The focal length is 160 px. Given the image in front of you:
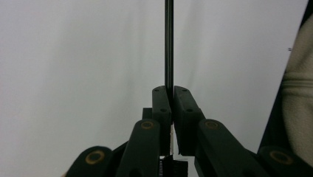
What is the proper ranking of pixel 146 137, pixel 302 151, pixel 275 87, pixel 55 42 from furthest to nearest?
pixel 302 151, pixel 55 42, pixel 275 87, pixel 146 137

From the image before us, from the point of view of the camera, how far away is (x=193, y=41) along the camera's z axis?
6.63 inches

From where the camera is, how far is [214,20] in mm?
168

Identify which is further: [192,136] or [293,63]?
[293,63]

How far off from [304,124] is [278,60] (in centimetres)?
10.0

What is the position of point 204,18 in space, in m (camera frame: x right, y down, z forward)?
(0.051, -0.074, 0.169)

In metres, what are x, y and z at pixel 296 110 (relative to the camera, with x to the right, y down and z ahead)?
(0.179, 0.028, 0.201)

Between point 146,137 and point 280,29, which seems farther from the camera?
point 280,29

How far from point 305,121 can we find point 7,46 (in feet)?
1.205

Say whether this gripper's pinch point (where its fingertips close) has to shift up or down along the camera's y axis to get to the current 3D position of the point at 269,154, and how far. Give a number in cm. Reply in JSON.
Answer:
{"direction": "down", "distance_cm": 1.6}

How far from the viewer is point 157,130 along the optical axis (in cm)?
6.7

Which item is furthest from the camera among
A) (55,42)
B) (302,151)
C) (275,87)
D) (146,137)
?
(302,151)

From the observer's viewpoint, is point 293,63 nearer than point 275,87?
No

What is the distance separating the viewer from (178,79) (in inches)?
6.61

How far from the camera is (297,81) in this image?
0.637 feet

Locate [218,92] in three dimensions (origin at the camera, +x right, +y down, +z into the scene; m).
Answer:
(0.064, 0.004, 0.164)

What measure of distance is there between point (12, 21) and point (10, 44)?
0.089ft

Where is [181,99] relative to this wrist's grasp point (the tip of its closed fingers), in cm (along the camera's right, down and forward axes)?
(0.3, -0.1, -2.4)

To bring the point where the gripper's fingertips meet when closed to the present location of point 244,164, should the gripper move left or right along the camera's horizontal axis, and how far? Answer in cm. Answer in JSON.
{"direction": "right", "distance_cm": 1.7}

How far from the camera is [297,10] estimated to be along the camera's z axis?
0.162m

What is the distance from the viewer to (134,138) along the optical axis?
0.202 feet

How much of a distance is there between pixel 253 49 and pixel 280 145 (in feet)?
0.514

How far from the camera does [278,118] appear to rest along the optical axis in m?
0.224

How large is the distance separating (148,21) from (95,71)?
0.262 feet

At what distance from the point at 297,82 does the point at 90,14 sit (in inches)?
10.17

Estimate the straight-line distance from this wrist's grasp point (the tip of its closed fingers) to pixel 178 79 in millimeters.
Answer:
59

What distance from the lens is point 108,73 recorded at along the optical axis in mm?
175
